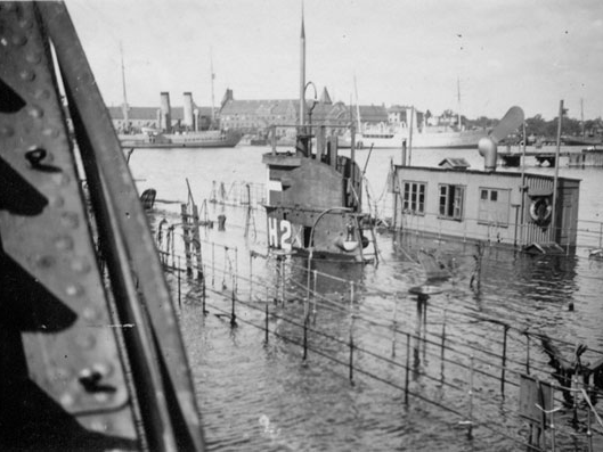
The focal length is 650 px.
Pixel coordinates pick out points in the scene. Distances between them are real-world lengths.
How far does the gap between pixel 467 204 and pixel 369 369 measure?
63.9 ft

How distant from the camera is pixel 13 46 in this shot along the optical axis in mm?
2827

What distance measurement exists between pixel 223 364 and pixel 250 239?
20.7 m

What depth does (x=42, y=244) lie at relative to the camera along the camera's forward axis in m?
2.73

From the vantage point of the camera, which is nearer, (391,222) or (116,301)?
(116,301)

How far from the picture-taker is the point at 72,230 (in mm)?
2765

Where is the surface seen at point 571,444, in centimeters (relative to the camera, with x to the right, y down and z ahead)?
(466, 378, 1129)

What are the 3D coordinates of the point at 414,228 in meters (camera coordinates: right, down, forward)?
(6.14, 0.12, 35.47)

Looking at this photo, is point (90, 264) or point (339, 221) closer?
point (90, 264)

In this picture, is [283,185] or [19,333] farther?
[283,185]

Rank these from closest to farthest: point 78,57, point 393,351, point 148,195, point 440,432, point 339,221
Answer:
point 78,57 < point 440,432 < point 393,351 < point 339,221 < point 148,195

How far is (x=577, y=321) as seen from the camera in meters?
19.3

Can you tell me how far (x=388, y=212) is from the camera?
51702mm

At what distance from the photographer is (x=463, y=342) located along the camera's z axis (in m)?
16.3

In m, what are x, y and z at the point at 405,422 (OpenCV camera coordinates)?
(1.90, 3.62, 11.97)

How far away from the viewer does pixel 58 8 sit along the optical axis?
9.12ft

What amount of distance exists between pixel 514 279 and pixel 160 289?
24247 millimetres

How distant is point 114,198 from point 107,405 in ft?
2.78

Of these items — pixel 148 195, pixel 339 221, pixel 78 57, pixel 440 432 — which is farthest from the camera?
pixel 148 195

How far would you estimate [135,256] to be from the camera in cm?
235

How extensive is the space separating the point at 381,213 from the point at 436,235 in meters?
12.4

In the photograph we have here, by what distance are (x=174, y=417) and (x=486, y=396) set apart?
12.2 metres

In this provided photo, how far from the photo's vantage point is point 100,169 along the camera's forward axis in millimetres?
2510
